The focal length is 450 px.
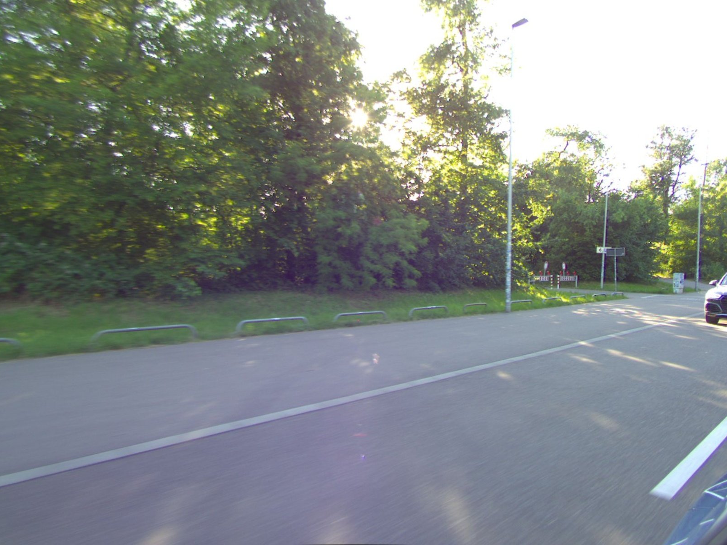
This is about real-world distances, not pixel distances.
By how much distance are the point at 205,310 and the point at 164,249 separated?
2.54 metres

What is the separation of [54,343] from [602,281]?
3792 centimetres

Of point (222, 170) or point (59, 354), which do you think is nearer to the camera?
point (59, 354)

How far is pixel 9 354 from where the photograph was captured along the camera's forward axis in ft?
24.0

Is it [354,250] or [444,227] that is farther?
[444,227]

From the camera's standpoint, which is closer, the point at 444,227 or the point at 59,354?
the point at 59,354

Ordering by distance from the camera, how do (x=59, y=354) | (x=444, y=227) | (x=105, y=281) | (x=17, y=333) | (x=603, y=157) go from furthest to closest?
(x=603, y=157) → (x=444, y=227) → (x=105, y=281) → (x=17, y=333) → (x=59, y=354)

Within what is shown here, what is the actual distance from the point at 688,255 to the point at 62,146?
62.1m

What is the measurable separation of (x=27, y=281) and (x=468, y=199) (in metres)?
19.2

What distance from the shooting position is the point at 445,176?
24.8 meters

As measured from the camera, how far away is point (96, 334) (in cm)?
891

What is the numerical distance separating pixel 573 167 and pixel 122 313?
38.1 m

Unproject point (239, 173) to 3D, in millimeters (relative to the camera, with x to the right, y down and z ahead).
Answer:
(-4419, -3391, 15966)

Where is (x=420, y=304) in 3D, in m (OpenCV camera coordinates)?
(2.19, 1.15, 17.23)

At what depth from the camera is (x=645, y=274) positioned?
3963 cm

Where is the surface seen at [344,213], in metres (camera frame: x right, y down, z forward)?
(-0.66, -1.99, 15.73)

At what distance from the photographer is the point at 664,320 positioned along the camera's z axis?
1343 centimetres

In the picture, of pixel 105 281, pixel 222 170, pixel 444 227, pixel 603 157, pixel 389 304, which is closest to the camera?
pixel 105 281

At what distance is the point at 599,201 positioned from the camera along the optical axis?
127 feet

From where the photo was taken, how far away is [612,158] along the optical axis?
45.1m

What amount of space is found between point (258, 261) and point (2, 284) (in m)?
8.25

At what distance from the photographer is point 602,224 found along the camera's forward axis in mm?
36662

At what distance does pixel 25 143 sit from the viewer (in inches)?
518
